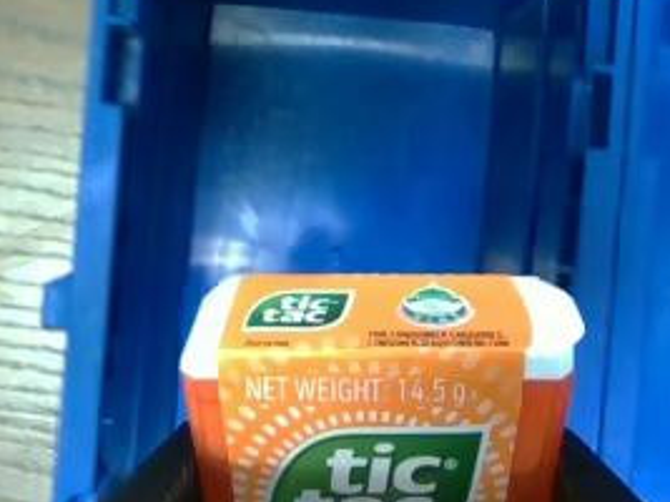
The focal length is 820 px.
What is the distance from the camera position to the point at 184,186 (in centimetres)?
20.5

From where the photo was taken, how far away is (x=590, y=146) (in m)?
0.149

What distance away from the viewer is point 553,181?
0.164 metres

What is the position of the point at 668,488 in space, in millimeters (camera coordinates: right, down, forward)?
(92, 65, 227)

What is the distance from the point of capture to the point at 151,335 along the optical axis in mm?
181

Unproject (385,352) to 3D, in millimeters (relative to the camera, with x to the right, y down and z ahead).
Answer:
(4, 8, 69)

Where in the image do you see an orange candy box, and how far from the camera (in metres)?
(385, 453), 0.073 metres

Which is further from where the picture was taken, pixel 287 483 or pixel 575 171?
pixel 575 171

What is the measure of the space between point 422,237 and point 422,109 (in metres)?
0.035

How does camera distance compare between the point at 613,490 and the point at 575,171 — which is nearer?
the point at 613,490

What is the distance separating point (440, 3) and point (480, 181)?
1.99 inches

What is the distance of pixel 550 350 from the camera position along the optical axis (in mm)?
69

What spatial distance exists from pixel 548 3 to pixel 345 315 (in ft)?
0.414

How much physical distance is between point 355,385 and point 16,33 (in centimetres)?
19.0

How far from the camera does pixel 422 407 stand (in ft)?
0.232

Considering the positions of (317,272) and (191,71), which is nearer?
(191,71)

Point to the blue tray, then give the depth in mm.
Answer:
(111, 176), 142 mm

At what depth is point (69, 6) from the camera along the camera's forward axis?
0.222 metres

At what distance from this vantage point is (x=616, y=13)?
143mm
